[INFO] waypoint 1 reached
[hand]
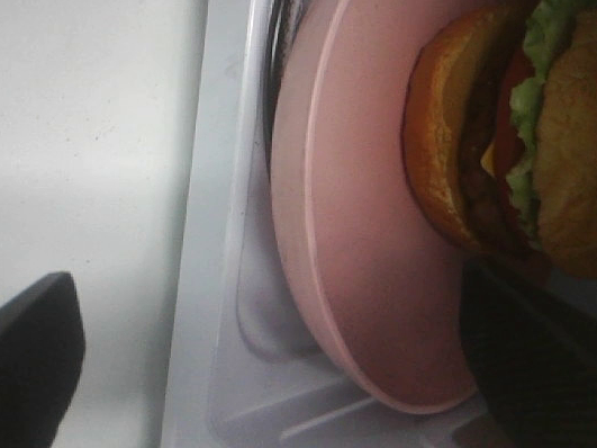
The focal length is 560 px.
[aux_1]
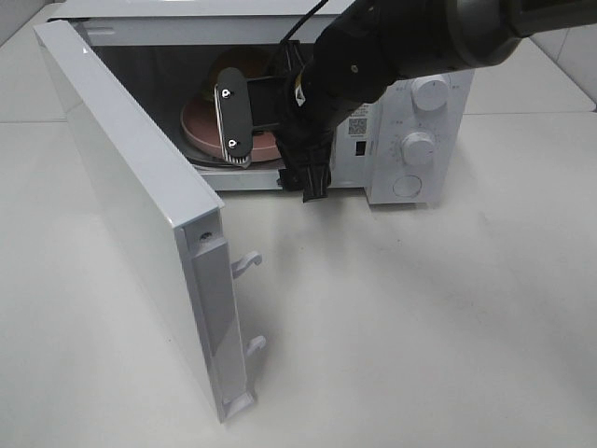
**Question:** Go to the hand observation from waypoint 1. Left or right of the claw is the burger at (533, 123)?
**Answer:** right

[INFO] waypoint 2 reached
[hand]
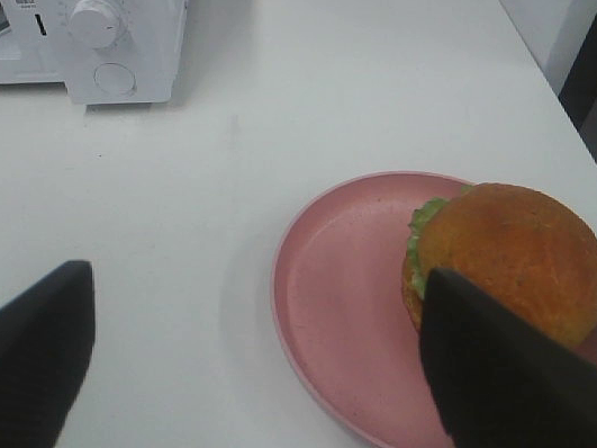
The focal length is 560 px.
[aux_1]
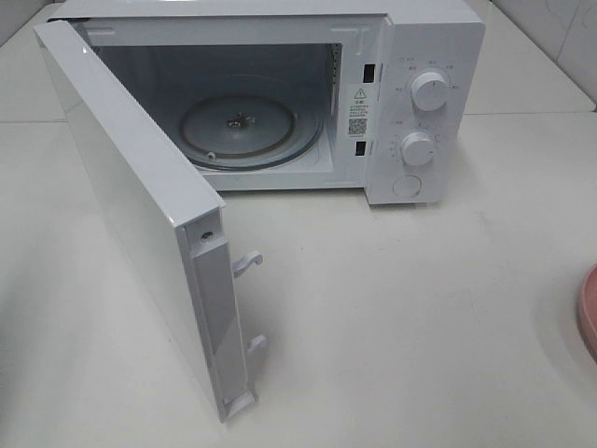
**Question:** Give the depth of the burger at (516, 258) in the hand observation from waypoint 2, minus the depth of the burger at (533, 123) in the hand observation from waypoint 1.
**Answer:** 0.108 metres

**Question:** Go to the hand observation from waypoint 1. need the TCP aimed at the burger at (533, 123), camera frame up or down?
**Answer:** up

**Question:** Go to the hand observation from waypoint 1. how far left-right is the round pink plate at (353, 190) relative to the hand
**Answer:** right by 0.038 metres

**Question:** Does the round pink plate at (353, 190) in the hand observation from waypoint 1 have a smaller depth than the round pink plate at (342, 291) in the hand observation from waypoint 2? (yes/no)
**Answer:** yes

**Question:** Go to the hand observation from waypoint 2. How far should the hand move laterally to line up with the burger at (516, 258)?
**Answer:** right by 0.137 metres

